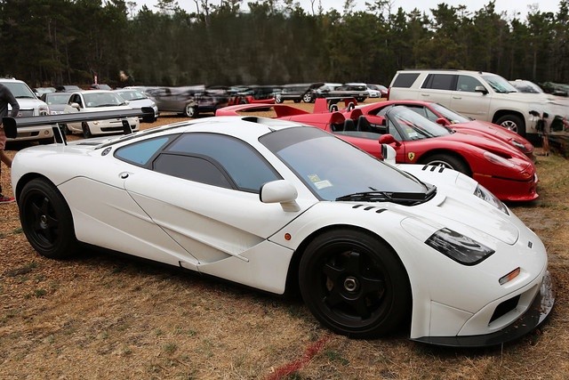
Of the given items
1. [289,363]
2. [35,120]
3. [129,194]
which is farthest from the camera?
[35,120]

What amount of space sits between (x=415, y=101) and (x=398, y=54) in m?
37.3

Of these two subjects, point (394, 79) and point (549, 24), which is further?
point (549, 24)

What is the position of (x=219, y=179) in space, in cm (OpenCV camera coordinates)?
(-42, -7, 303)

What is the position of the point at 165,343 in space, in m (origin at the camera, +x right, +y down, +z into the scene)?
(-0.66, 0.85, 2.59)

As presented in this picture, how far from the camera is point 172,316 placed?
114 inches

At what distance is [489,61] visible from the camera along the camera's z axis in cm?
2470

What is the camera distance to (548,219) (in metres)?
4.83

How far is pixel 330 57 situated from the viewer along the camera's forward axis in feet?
26.9

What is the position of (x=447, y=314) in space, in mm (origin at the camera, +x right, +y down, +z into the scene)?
(803, 612, 2303)

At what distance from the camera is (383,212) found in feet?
8.26

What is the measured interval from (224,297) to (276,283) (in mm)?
515

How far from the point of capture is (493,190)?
5387mm

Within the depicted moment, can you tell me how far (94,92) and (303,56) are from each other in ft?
28.3

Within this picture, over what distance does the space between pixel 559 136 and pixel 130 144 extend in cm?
853

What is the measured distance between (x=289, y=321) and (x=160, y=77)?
263 inches

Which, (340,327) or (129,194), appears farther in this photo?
(129,194)

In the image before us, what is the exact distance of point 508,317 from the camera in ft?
7.86

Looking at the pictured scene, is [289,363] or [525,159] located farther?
[525,159]

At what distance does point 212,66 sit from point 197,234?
17.3 ft

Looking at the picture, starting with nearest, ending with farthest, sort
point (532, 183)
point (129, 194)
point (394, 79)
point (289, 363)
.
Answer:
point (289, 363)
point (129, 194)
point (532, 183)
point (394, 79)

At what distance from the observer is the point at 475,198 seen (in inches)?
126

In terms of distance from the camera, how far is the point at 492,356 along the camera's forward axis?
2324mm
